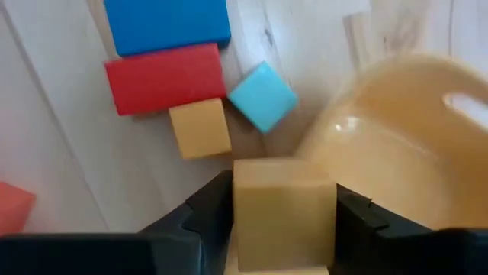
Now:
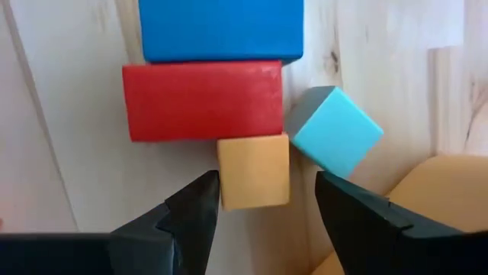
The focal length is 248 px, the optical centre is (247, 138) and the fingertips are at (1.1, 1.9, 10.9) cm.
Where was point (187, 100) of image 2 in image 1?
[151, 80]
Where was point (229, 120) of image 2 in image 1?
[184, 91]
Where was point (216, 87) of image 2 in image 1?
[171, 69]
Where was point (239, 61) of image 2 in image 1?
[184, 47]
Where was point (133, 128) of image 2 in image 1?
[118, 106]
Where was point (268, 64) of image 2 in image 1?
[206, 47]
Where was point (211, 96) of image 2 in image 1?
[168, 76]
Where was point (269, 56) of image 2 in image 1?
[206, 40]
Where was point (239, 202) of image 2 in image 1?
[192, 152]
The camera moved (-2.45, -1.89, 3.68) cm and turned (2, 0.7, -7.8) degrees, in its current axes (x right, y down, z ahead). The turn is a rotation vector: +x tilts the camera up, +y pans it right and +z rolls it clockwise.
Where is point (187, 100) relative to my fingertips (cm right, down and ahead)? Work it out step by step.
Match in image 1: (151, 80)
Lens distortion: small
Without the rotation = (151, 80) rotated by (-2, -0.7, 7.8) degrees = (156, 76)
Parallax in x = 156 - 187 = -31 px
Pixels from centre = 156 - 247 = -91 px
Depth = (focal length · move right - pixels from centre · move ahead) / parallax = (248 · (-2.45) - (-91) · 3.68) / (-31) = (-607.6 - (-334.88)) / (-31) = -272.72 / (-31) = 8.8 cm
Right of the camera = (x - centre x) · depth / focal length = (187 - 247) · 8.8 / 248 = -2.1 cm
Down from the camera = (y - centre y) · depth / focal length = (100 - 138) · 8.8 / 248 = -1.3 cm
Offset = (right, down, depth) - fingertips = (-2.1, -1.3, 8.8) - (1.1, 1.9, 10.9) = (-3.2, -3.2, -2.1) cm
Would closing now pinch that exact spot? no
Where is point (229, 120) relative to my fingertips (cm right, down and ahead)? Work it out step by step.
Match in image 1: (184, 91)
Lens distortion: small
Without the rotation = (184, 91) rotated by (-2, -0.7, 7.8) degrees = (188, 91)
Parallax in x = 188 - 229 = -41 px
Pixels from centre = 188 - 247 = -59 px
Depth = (focal length · move right - pixels from centre · move ahead) / parallax = (248 · (-2.45) - (-59) · 3.68) / (-41) = (-607.6 - (-217.12)) / (-41) = -390.48 / (-41) = 9.5 cm
Right of the camera = (x - centre x) · depth / focal length = (229 - 247) · 9.5 / 248 = -0.7 cm
Down from the camera = (y - centre y) · depth / focal length = (120 - 138) · 9.5 / 248 = -0.7 cm
Offset = (right, down, depth) - fingertips = (-0.7, -0.7, 9.5) - (1.1, 1.9, 10.9) = (-1.8, -2.6, -1.4) cm
Would closing now pinch that exact spot? no
